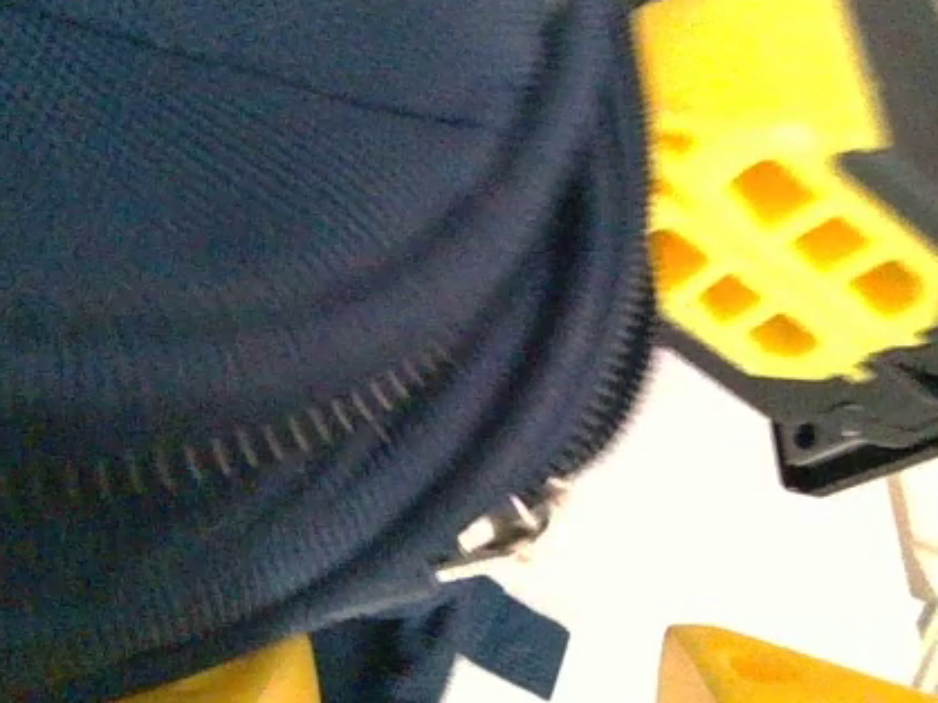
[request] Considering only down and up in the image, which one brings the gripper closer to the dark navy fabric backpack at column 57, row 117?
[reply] Up
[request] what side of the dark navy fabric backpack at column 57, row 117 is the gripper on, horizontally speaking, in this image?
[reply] Right
